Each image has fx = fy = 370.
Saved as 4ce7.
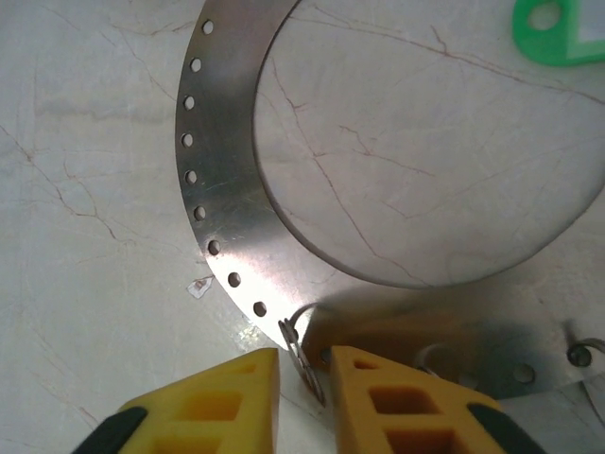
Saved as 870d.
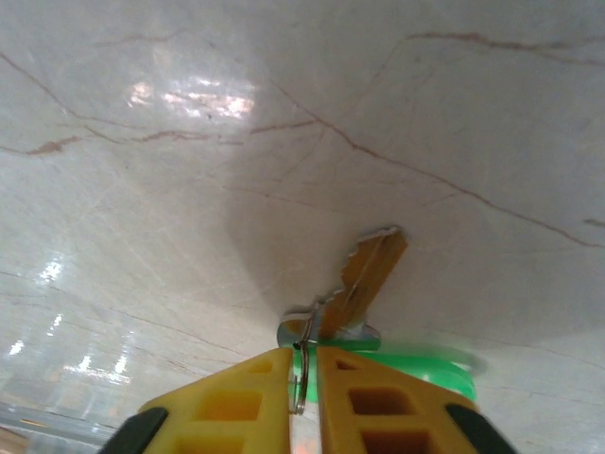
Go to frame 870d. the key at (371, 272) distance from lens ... 7 cm
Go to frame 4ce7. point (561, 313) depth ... 8 cm
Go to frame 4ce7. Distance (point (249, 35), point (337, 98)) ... 3 cm
